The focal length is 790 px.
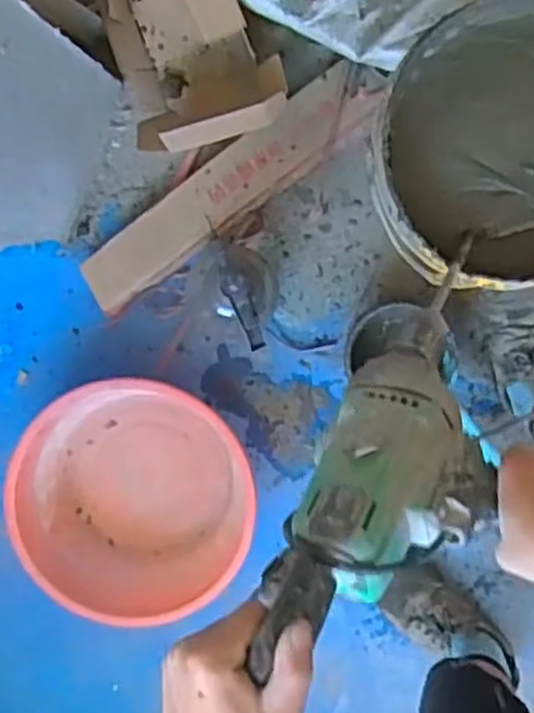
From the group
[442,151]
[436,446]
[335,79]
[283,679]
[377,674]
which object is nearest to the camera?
[283,679]

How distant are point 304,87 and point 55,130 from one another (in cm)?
35.8

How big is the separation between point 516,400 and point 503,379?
33mm

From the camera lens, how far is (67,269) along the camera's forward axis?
118.3 cm

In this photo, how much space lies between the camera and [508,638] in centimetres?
117.5

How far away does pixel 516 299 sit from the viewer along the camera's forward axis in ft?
3.377

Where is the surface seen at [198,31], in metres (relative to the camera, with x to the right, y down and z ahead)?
(-0.100, -0.472, 1.125)

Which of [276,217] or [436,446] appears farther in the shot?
[276,217]

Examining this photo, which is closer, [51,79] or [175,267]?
[51,79]

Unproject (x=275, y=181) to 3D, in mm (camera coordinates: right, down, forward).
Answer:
(12, -257, 1143)

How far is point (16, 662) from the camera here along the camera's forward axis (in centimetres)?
129.4

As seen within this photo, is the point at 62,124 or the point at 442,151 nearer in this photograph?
the point at 442,151

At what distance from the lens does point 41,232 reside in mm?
1069

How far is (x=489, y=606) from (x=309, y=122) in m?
0.760

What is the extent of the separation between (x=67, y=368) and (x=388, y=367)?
0.689 meters

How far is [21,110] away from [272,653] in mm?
668

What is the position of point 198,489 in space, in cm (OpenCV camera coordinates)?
(-10.3, 19.9, 121.0)

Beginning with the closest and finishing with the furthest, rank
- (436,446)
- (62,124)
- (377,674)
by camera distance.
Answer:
(436,446), (62,124), (377,674)

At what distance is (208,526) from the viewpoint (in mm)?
1213

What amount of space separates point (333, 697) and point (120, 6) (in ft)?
3.555

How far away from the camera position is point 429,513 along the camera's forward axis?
57.4 cm

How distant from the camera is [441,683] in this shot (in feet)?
2.930

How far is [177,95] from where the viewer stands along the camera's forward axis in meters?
1.160
